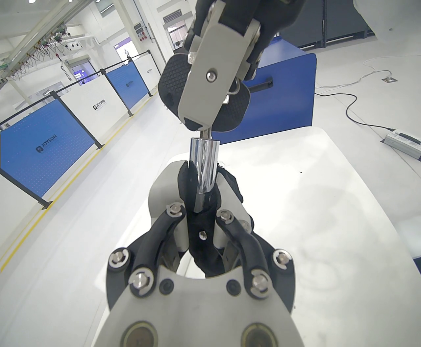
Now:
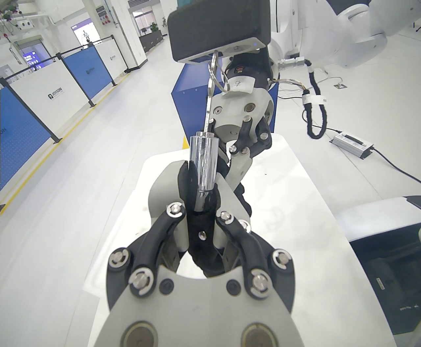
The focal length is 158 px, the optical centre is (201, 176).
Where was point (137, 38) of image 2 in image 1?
[172, 51]
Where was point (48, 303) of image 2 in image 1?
[77, 295]
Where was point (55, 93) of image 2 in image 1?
[99, 105]
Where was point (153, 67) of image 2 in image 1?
hidden
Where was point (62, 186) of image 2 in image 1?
[101, 187]
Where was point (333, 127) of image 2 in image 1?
[384, 124]
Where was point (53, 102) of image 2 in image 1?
[97, 112]
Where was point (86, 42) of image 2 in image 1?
[126, 58]
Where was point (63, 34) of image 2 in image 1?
[107, 52]
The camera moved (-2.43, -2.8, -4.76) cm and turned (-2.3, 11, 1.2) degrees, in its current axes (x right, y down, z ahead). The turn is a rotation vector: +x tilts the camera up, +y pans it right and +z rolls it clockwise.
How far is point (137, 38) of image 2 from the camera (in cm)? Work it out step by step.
Same point in image 1: (172, 51)
Lens distortion: too large to triangulate
Estimated depth ~ 517.7 cm
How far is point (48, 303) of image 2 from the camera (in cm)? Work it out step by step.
Same point in image 1: (77, 295)
Lens distortion: too large to triangulate
Estimated depth ~ 93.6 cm
